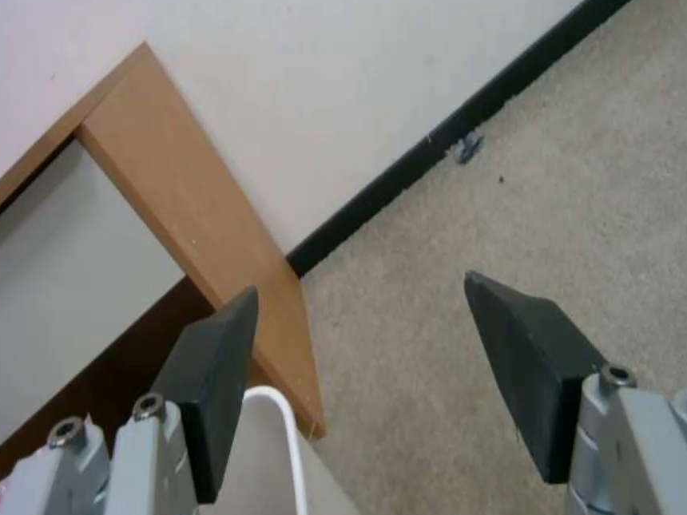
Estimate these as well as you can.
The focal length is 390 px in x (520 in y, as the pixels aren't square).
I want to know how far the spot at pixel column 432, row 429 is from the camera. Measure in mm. 517
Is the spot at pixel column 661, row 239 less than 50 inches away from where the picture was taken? Yep
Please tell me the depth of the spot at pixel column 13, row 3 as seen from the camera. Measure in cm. 58.5
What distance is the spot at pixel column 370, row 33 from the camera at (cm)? 73.6
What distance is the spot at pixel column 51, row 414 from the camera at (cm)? 61.6
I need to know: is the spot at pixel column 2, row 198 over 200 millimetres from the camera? Yep
